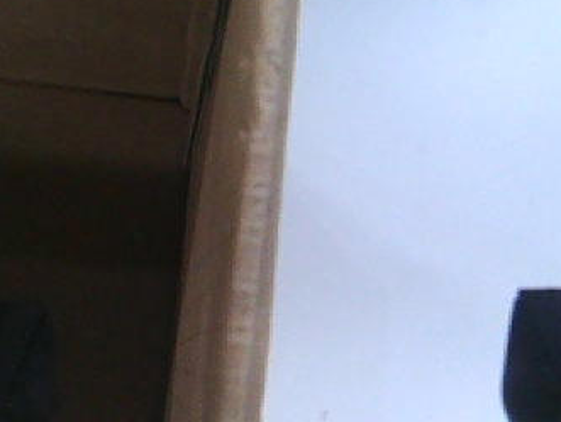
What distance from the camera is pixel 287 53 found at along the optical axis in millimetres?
98

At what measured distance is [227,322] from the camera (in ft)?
0.317

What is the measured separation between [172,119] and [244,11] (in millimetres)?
268

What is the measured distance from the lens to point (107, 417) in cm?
34.6

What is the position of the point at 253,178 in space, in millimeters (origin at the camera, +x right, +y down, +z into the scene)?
(-3, -4, 94)

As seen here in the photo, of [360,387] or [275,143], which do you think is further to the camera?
[360,387]

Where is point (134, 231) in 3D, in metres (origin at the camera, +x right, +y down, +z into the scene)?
(-0.062, 0.009, 0.361)

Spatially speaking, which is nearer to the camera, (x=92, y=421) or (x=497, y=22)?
(x=92, y=421)

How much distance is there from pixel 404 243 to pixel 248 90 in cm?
30.7

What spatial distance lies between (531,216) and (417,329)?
0.080 m

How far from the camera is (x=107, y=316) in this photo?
0.353m

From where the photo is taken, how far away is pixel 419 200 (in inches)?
15.76

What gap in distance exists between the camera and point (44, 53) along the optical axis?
11.40 inches

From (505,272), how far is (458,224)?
0.031 m

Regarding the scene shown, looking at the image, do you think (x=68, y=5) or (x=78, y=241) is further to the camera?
(x=78, y=241)

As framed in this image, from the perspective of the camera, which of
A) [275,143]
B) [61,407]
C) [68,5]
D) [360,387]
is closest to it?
[275,143]

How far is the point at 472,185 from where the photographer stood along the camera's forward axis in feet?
1.331

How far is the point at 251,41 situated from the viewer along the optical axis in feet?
0.323

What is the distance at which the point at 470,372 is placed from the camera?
389 millimetres

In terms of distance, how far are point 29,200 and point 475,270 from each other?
0.204m

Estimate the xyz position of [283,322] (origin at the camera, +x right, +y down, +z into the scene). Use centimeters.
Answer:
(0.2, 4.9, 38.0)

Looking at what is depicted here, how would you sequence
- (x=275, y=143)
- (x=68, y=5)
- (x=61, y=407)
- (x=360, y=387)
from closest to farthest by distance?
(x=275, y=143) → (x=68, y=5) → (x=61, y=407) → (x=360, y=387)

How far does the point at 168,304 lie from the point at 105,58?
0.376 ft
